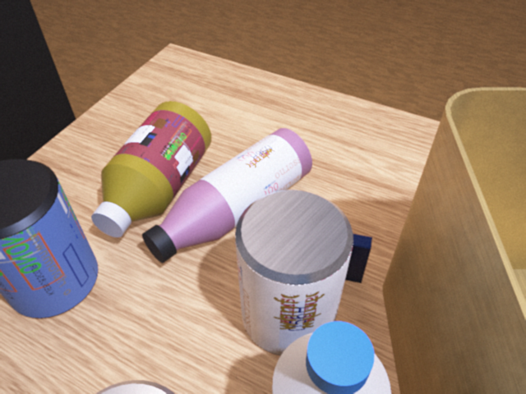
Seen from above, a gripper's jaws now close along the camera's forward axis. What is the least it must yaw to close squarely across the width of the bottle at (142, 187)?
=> ~69°.
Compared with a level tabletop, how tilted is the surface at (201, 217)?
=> ~46°.
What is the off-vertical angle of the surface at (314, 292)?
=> ~0°.
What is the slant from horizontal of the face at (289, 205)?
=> ~0°.
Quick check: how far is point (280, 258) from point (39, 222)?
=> ~0.16 meters.
